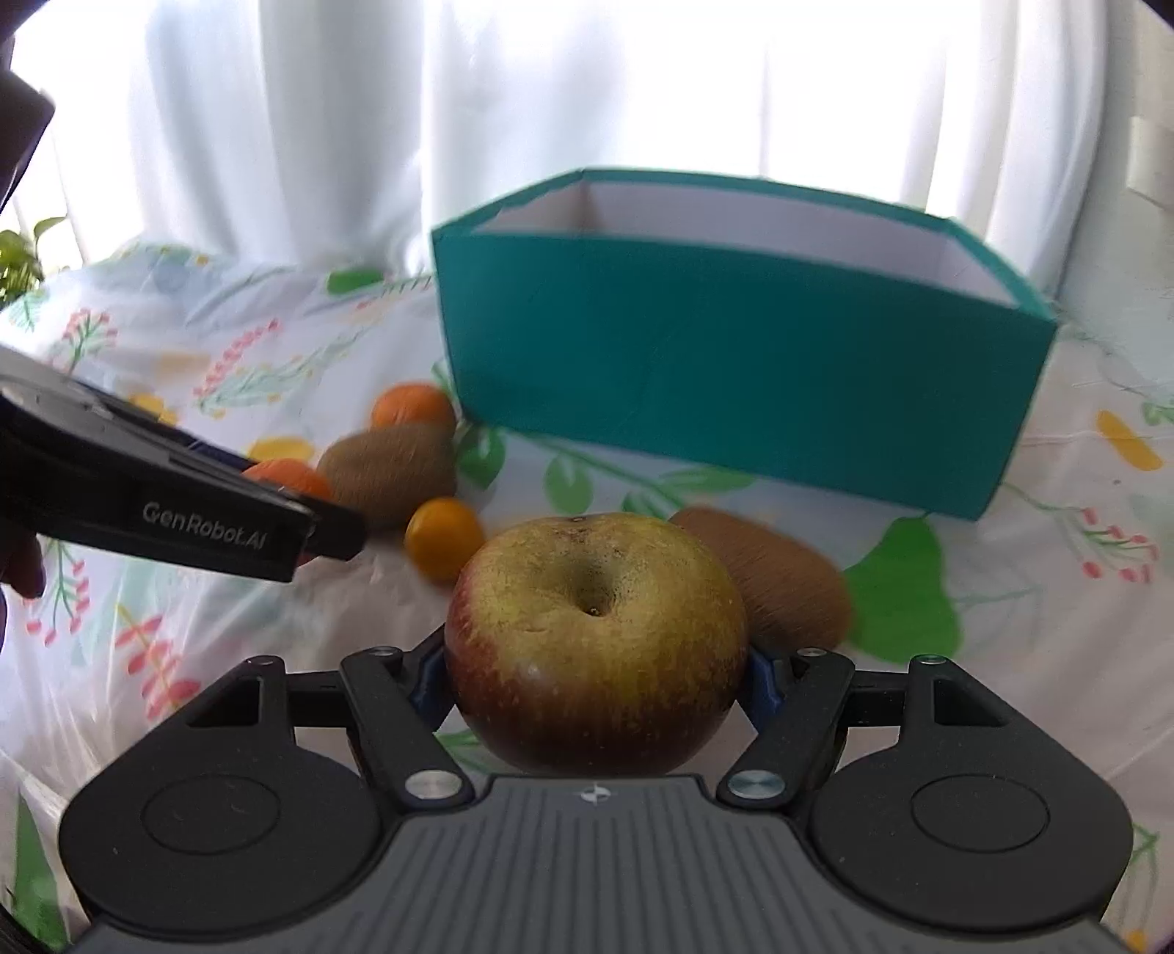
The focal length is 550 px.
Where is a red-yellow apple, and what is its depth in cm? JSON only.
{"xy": [596, 637], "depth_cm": 9.5}
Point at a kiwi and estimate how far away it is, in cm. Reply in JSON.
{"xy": [797, 597], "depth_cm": 16.1}
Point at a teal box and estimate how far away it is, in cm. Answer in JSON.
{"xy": [808, 336], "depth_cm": 19.6}
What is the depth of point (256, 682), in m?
0.074
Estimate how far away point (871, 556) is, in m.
0.211
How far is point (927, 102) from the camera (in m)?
0.340
